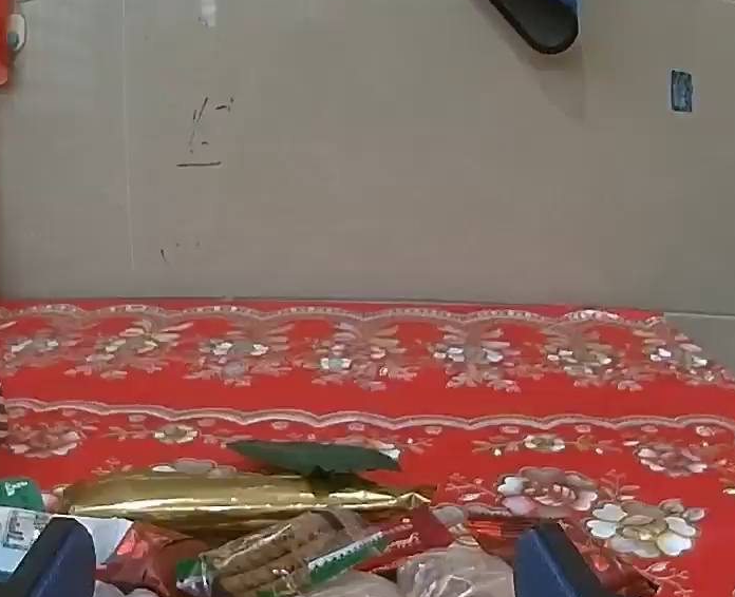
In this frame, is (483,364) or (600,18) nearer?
(483,364)

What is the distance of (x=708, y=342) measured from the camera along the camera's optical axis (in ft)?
2.388

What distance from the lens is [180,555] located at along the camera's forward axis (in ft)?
0.756

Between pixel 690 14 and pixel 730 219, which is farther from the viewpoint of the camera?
pixel 730 219

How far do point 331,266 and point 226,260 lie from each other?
120 mm

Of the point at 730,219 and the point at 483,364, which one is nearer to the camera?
the point at 483,364

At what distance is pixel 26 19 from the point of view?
67.4 centimetres

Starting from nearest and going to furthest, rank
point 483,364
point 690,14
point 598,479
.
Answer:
point 598,479 < point 483,364 < point 690,14

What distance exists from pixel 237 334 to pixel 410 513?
35.4 centimetres

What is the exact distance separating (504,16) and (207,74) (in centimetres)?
33.4

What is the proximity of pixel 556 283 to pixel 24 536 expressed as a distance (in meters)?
0.619

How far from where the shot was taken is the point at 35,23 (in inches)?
26.59

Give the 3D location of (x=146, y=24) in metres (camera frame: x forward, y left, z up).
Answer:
(0.676, 0.246, 0.324)

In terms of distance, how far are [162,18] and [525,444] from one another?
1.972ft

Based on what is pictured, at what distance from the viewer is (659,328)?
655mm

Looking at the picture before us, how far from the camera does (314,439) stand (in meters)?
0.397

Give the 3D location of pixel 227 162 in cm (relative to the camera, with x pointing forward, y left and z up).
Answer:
(70.9, 15.4, 15.4)

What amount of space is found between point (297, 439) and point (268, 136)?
412 millimetres

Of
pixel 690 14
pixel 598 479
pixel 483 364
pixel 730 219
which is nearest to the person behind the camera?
pixel 598 479

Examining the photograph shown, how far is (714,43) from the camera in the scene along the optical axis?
653mm

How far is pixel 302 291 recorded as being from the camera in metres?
0.737

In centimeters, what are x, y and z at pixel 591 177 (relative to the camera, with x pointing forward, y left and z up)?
(69.7, -25.3, 13.9)

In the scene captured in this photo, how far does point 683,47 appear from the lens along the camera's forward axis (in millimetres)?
657
